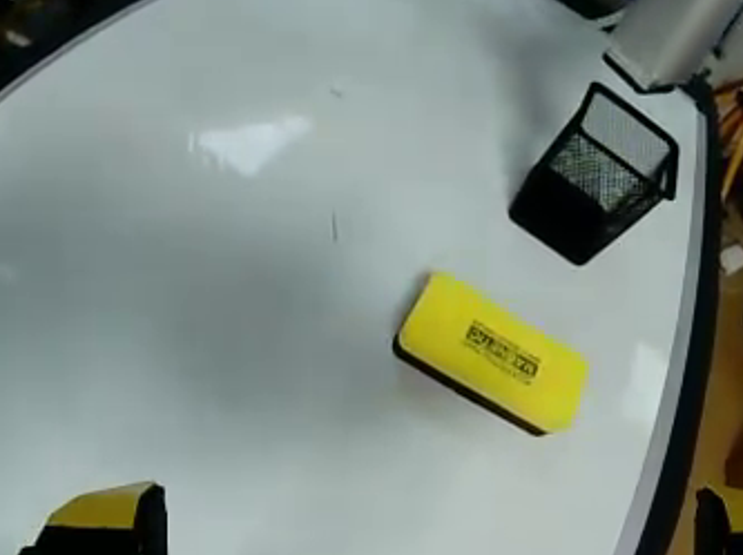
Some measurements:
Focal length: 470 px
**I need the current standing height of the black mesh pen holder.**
0.099 meters

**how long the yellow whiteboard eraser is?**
0.116 meters

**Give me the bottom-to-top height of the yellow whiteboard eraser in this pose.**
0.017 meters

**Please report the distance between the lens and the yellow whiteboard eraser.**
0.266 meters

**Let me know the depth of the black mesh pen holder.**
0.263 meters

